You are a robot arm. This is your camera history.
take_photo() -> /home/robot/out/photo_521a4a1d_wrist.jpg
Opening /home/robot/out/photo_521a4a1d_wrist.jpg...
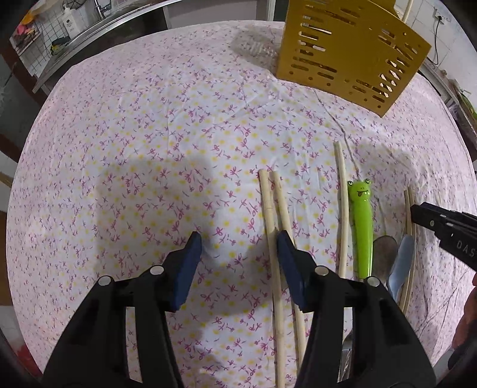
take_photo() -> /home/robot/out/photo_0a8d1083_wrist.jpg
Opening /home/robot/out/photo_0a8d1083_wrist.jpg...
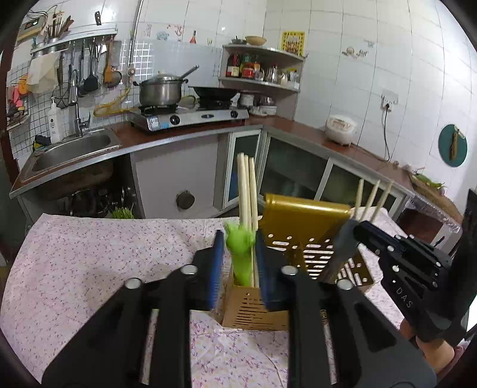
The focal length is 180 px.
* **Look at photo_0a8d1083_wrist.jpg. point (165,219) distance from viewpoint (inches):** 14.2
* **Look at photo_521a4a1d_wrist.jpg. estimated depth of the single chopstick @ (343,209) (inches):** 5.1
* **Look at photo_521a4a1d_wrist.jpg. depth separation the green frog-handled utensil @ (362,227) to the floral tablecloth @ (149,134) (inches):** 1.2
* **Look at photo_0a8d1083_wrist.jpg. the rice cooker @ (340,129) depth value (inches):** 41.9
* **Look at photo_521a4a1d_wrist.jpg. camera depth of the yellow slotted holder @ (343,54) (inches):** 4.8
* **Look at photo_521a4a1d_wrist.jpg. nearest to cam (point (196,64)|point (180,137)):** point (180,137)
